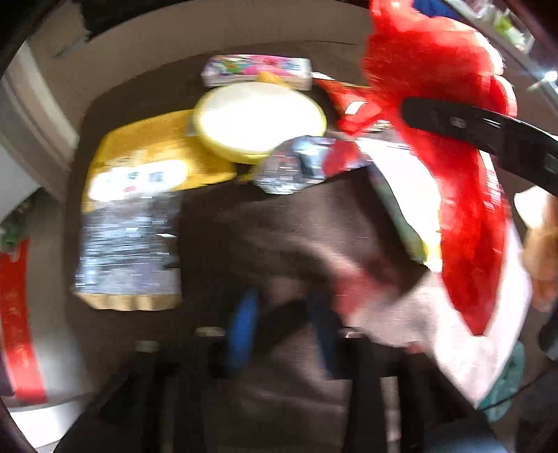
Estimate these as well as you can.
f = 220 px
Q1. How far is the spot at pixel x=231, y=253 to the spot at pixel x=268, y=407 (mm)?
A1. ~99 mm

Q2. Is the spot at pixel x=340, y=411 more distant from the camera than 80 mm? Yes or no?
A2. yes

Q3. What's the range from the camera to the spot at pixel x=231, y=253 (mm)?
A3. It's 128 mm away.

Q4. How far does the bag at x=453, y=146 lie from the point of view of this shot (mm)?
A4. Around 60 mm.

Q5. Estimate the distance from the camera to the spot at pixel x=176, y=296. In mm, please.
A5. That's 116 mm.

